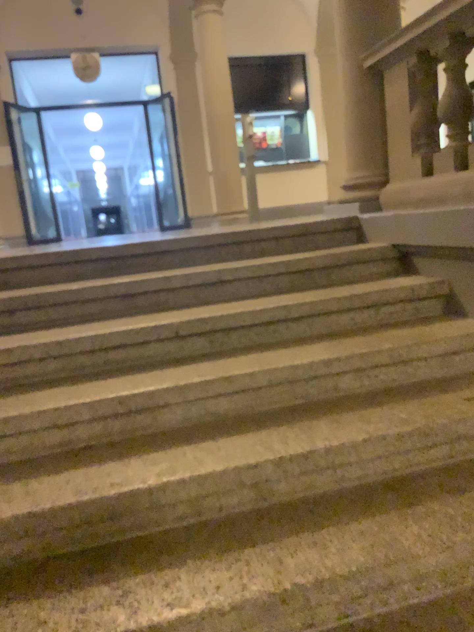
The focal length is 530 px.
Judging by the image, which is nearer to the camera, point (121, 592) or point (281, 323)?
point (121, 592)

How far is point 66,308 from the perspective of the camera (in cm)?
227

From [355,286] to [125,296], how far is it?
1.01 m

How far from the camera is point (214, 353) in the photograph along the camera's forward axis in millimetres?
2074

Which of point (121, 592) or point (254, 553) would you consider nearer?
point (121, 592)

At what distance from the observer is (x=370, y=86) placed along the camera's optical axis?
3154mm

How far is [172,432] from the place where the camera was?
174cm

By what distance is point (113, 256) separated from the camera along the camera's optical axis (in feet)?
8.59

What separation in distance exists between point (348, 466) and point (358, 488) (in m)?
0.07

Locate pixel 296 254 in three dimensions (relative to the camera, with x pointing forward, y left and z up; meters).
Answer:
(2.63, -0.30, 0.27)

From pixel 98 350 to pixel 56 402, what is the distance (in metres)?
0.35

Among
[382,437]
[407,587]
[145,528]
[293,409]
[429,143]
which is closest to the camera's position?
[407,587]

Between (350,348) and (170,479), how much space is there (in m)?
0.83

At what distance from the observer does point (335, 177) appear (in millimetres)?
3355

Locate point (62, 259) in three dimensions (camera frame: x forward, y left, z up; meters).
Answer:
(2.58, 0.85, 0.24)

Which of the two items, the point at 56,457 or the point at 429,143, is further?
the point at 429,143

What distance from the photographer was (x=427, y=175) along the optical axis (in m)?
2.70

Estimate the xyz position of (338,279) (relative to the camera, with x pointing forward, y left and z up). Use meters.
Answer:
(2.50, -0.48, 0.14)

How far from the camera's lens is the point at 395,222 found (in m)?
2.42

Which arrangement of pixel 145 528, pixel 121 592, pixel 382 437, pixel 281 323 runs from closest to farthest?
pixel 121 592 < pixel 145 528 < pixel 382 437 < pixel 281 323

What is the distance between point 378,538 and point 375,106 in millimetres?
2611

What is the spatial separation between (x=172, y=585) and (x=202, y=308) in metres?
1.19

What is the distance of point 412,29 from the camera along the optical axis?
2516 mm
